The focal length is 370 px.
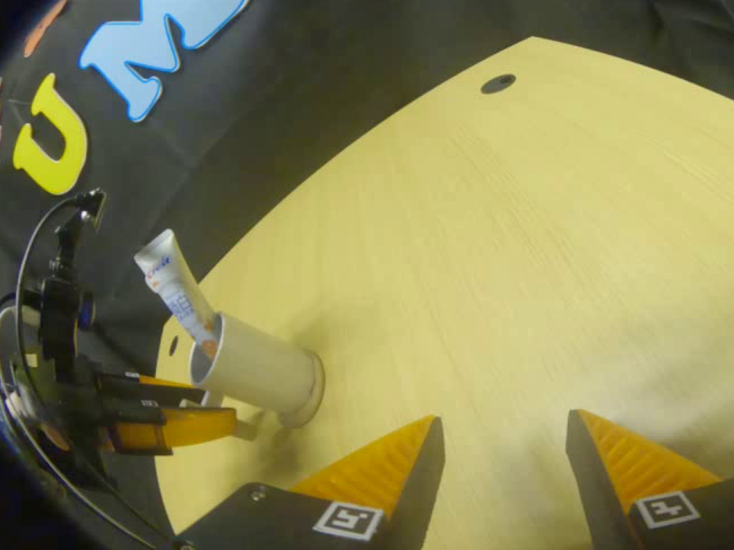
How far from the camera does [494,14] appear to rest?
1.519 ft

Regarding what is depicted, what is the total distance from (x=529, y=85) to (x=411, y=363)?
0.41 meters

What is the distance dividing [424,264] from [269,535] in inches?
11.41

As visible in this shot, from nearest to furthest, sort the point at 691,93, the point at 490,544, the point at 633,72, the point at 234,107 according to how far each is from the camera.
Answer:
the point at 490,544 < the point at 691,93 < the point at 633,72 < the point at 234,107

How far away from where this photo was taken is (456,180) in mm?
373

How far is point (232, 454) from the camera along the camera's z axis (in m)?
0.39

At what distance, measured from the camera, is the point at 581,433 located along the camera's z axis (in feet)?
0.37

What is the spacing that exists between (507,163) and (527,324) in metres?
0.20

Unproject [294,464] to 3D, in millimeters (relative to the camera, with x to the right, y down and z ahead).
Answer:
(-84, 199, 311)

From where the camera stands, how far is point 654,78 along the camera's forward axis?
259 millimetres

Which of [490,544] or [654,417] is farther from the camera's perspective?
[490,544]

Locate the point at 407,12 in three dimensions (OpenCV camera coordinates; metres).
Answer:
(0.021, -0.488, 0.473)

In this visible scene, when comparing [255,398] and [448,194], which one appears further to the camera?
[448,194]

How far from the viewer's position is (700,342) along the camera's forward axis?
137 millimetres

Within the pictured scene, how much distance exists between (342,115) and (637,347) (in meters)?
0.62

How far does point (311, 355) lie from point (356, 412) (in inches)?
3.62

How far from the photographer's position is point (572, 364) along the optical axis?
0.621 ft

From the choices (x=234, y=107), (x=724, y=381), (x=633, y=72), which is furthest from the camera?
(x=234, y=107)

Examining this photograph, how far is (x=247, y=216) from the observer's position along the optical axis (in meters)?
0.77

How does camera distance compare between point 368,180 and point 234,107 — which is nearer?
point 368,180

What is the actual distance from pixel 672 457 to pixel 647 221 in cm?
19.3

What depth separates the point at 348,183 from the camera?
54.6cm

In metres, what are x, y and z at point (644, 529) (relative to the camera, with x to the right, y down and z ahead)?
(0.053, 0.064, 0.045)
